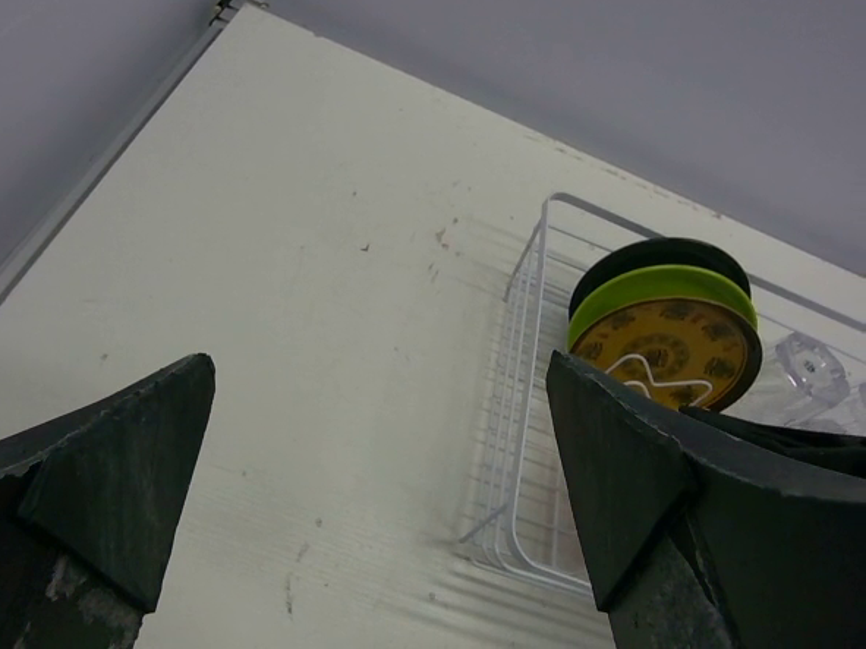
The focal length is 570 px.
Suppose the left side of the image were blacked out. Would the part of the green plate @ [649, 283] be hidden?
[a] no
[b] yes
Answer: [a] no
With pixel x increasing to the right, is the image centre's x minus the green plate @ [649, 283]'s x-coordinate positive or negative?
[a] positive
[b] negative
Answer: [b] negative
